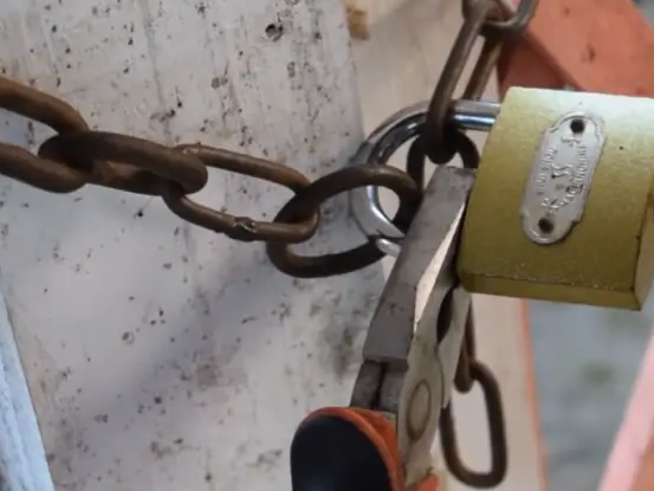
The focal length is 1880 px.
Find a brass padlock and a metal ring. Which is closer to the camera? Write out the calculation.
Brass padlock: at (570, 196), depth ≈ 42.6 cm
Metal ring: at (125, 162), depth ≈ 37.9 cm
Comparison: 37.9 < 42.6
Answer: metal ring
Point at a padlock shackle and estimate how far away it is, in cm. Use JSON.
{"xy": [394, 143], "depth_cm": 45.7}
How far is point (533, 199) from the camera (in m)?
0.426
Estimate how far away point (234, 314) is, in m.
0.445
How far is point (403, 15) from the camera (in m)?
0.497
